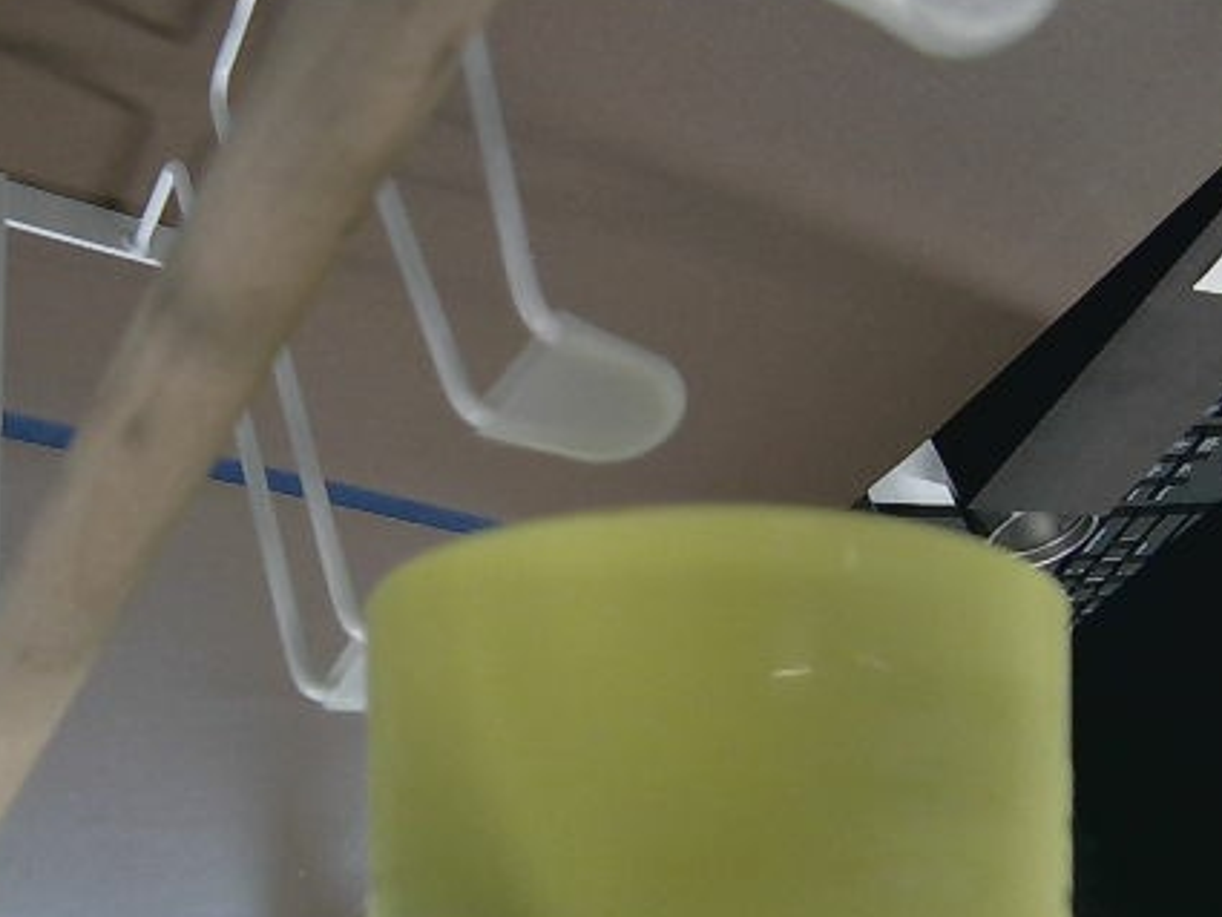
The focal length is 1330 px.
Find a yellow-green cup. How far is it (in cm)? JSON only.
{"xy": [720, 858], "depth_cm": 9.8}
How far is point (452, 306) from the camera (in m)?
0.36
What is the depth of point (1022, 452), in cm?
54.9
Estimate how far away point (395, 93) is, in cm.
10.4
